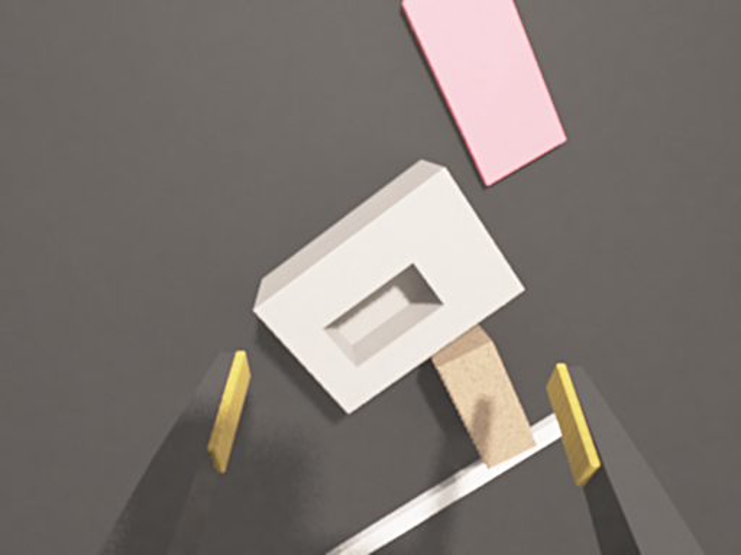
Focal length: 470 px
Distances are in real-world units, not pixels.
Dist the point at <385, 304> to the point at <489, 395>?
2 inches

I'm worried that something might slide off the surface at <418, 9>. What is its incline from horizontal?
0 degrees

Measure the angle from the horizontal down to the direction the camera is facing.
70 degrees

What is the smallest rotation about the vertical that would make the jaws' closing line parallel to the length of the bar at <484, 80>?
59 degrees

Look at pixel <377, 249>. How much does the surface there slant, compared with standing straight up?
90 degrees

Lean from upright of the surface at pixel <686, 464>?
90 degrees

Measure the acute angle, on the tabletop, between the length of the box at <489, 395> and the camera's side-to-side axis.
64 degrees

